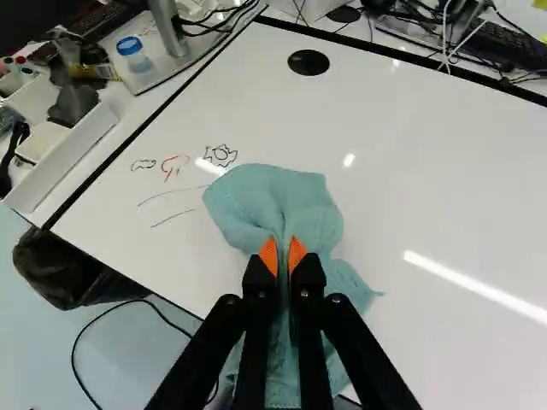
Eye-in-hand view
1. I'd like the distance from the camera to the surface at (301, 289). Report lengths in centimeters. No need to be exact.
13 centimeters
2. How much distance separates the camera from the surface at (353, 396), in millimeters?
188 millimeters
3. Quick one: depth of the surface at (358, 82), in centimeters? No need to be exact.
40 centimeters
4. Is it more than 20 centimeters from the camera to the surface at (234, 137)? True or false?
True
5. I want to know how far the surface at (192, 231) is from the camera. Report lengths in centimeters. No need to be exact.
28 centimeters
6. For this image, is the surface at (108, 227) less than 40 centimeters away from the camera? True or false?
True
